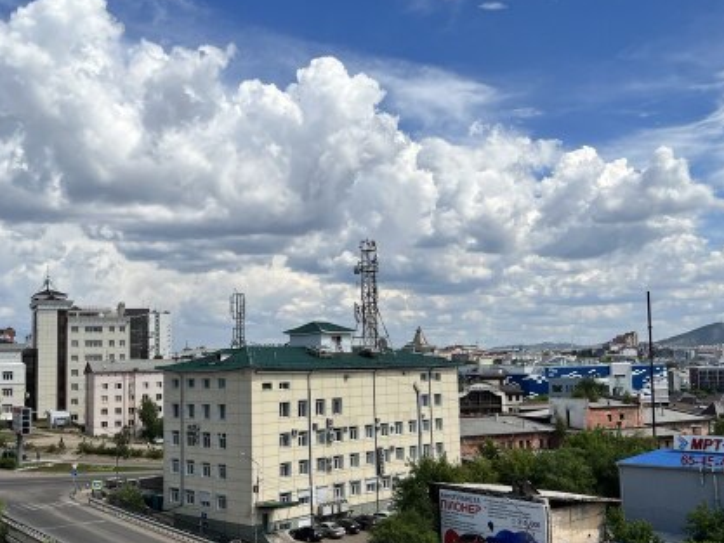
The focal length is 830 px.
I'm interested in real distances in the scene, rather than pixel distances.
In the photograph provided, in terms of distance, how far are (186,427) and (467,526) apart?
2615cm

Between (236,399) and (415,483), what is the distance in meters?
15.5

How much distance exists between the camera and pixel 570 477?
219ft

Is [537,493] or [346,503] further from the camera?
[346,503]

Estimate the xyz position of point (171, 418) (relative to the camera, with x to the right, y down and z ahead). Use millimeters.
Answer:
(-16848, 13091, 71911)

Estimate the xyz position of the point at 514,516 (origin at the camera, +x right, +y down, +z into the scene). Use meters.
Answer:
(9.79, 15.81, 53.51)

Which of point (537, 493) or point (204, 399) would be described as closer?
point (537, 493)

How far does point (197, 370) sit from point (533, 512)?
30755 millimetres

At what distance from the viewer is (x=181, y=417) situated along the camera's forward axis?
232ft

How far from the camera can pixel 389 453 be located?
76616mm

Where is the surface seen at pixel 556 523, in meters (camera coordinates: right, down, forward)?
(12.30, 16.04, 52.92)

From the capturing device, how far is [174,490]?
2760 inches

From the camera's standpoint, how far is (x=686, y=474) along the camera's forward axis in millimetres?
57749

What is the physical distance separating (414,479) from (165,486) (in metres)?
23.1

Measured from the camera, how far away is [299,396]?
68610 mm

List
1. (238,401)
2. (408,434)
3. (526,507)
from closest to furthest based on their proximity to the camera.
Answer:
1. (526,507)
2. (238,401)
3. (408,434)

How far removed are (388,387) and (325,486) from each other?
12034 mm

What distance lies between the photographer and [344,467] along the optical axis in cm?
7177

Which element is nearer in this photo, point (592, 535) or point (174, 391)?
point (592, 535)

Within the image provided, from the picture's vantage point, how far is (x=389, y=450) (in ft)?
252

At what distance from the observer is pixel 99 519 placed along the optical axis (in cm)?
6373

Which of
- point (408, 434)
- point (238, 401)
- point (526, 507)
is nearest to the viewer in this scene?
point (526, 507)

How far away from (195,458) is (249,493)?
7.26m
